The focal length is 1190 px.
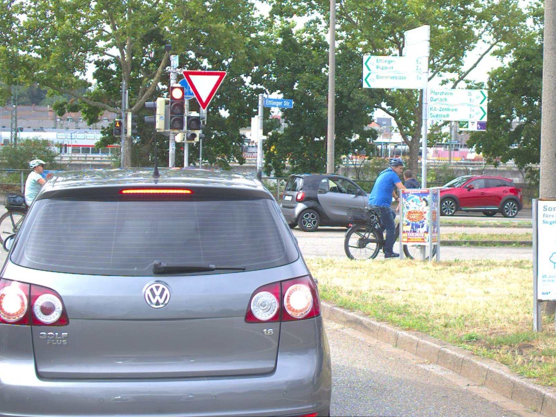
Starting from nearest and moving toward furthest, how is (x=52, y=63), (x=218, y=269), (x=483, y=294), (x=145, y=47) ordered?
(x=218, y=269) < (x=483, y=294) < (x=52, y=63) < (x=145, y=47)

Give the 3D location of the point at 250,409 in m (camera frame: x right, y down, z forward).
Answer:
(-0.12, 0.90, 5.35)

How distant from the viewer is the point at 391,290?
14.4m

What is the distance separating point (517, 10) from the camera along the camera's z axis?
152 ft

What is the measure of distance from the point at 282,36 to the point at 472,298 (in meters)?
37.0

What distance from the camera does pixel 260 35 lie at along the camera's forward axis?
4623 cm

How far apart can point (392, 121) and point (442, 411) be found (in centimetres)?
4190

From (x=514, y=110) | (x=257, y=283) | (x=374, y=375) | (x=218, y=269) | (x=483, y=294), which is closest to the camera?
(x=257, y=283)

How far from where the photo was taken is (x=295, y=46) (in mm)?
47562

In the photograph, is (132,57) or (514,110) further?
(514,110)

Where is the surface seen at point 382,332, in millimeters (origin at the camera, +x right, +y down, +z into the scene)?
(974, 1151, 11155)

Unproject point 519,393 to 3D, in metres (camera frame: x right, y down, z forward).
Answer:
(1.64, 1.25, 8.09)

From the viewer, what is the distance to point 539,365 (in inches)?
345

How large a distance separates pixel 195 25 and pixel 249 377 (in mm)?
37694

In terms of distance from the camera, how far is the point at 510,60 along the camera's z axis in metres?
47.2

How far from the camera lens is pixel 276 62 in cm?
4685

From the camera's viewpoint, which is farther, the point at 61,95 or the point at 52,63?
the point at 61,95

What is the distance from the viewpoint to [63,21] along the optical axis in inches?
1731

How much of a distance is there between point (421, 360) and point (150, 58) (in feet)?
111

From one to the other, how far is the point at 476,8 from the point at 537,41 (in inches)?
155

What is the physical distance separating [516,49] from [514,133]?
3.97m

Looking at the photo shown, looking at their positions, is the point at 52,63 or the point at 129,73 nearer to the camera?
the point at 52,63

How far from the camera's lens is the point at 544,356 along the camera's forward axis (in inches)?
354
